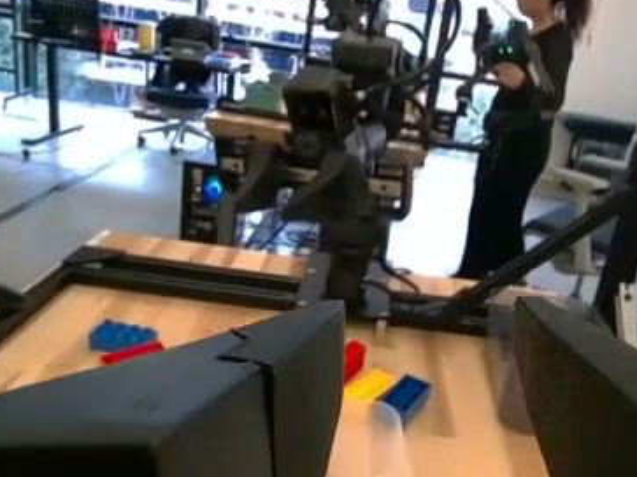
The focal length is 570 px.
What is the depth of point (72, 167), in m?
3.756
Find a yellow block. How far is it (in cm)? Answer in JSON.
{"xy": [374, 383], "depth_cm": 62.7}
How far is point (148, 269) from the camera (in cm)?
80.1
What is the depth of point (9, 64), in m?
4.249
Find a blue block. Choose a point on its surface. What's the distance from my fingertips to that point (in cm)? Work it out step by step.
Where the fingertips would meet: at (430, 324), depth ≈ 11.0 cm
Blue block: at (113, 335), depth ≈ 63.1 cm
Forward = object depth − fingertip depth = 63.1 − 11.0 = 52.1 cm
Right of the fingertips ≈ -30.5 cm
Down from the fingertips ≈ 10.5 cm
Straight-line distance = √(forward² + right² + down²) = √(52.1² + (-30.5)² + 10.5²) = 61.3 cm
